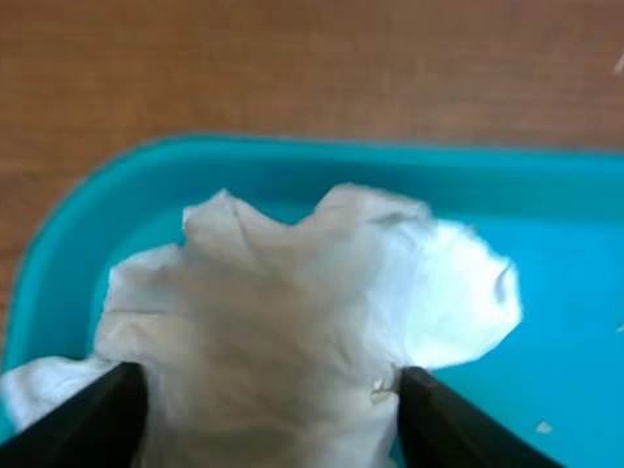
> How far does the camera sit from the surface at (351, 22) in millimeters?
Close to 139 mm.
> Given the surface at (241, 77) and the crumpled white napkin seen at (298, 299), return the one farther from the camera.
The surface at (241, 77) is further away.
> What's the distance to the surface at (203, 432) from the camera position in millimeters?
It's about 86 mm away.
